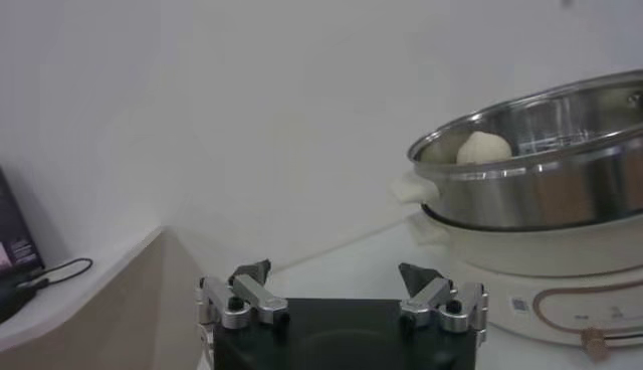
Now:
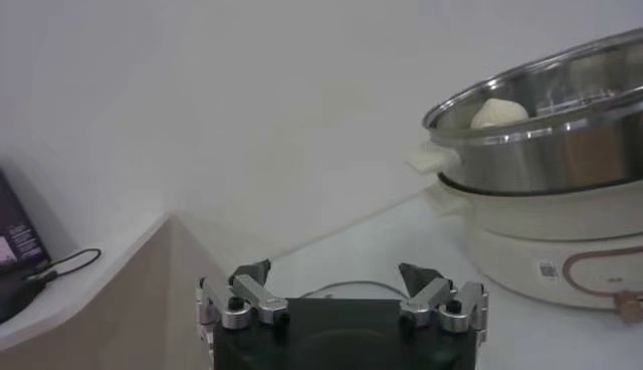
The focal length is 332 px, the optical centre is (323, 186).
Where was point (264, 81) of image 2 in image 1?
[262, 103]
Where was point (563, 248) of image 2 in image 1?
[533, 284]
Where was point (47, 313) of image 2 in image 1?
[34, 322]
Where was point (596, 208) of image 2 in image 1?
[562, 247]
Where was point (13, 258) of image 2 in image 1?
[8, 264]
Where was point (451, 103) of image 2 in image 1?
[437, 134]
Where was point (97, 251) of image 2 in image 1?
[90, 261]
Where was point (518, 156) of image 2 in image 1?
[495, 193]
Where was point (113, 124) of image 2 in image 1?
[114, 137]
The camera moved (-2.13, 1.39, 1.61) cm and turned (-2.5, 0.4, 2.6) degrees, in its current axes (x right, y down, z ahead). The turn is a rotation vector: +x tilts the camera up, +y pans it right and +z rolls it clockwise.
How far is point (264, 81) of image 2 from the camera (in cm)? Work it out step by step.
In image 1: (262, 103)
Lens distortion: small
Corrected for the turn = (262, 103) rotated by (2.5, -0.4, -2.6) degrees = (255, 90)
Disparity in x = 255 − 264 = -9 px, too small to triangulate
Depth by eye ≈ 65.9 cm
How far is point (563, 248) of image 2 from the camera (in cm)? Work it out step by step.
In image 1: (533, 284)
Lens distortion: small
Corrected for the turn = (533, 284) rotated by (2.5, -0.4, -2.6) degrees = (531, 259)
Disparity in x = 531 − 563 = -32 px
Pixels from centre = 531 − 323 = 208 px
Depth = (focal length × move right − pixels from centre × move ahead) ÷ disparity = (332 × (-2.13) − 208 × 1.61) ÷ (-32) = (-707.16 − 334.88) ÷ (-32) = -1042.04 ÷ (-32) = 32.6 cm
